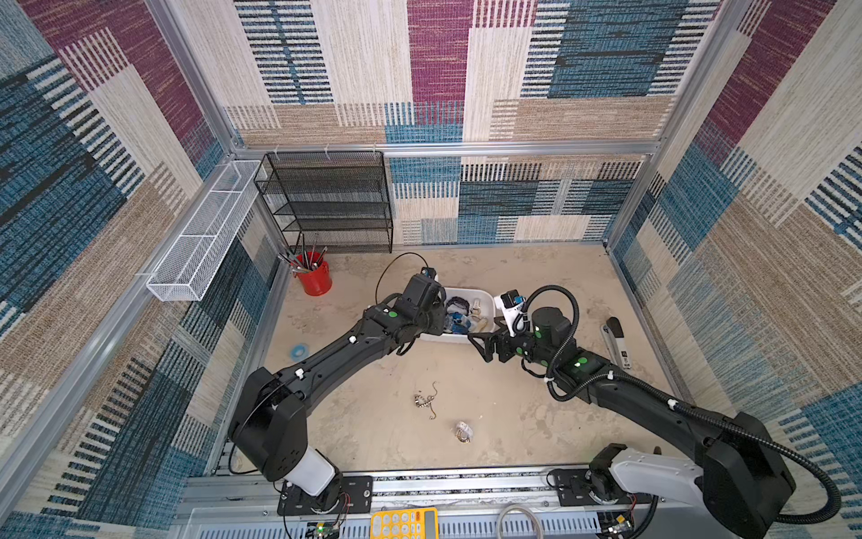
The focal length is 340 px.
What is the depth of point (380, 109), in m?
0.884
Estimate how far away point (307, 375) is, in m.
0.469
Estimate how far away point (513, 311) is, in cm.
71.3
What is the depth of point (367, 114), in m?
0.891
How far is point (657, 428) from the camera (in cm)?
49.8
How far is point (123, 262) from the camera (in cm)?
62.4
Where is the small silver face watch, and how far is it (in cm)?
(464, 434), 78.8 cm
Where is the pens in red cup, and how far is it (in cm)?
(306, 265), 106.6 cm
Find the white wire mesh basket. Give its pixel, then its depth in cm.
(186, 267), 72.2 cm
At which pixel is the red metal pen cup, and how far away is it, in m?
(317, 281), 1.066 m
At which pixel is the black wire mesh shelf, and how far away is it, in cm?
(329, 199), 110.9 cm
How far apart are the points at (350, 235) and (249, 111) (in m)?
0.467
